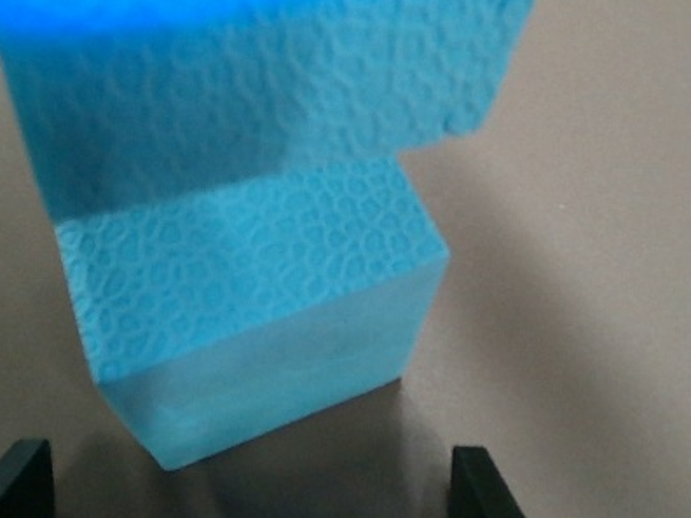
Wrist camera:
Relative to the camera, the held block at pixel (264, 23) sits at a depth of 7.0 cm.
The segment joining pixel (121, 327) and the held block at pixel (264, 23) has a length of 5.5 cm.
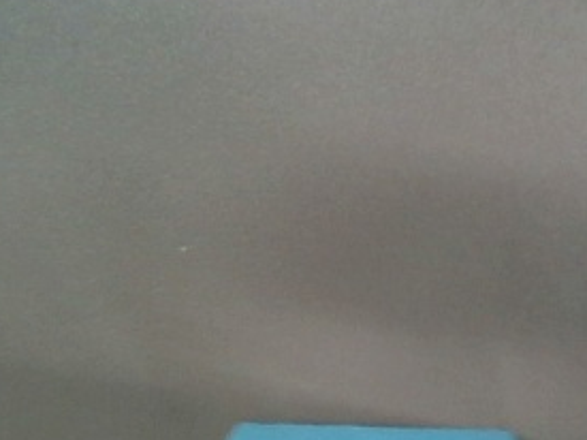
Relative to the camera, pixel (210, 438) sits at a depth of 17.8 cm.
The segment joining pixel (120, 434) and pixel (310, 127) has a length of 7.8 cm.
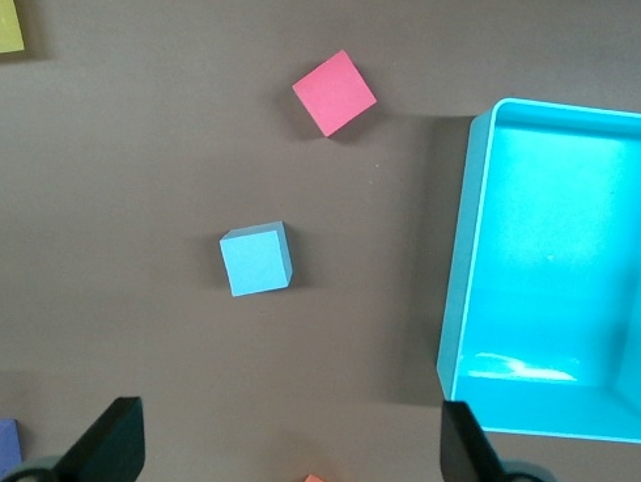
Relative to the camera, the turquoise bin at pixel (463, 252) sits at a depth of 51.7 cm.
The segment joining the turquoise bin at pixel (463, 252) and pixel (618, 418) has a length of 24.9 cm.
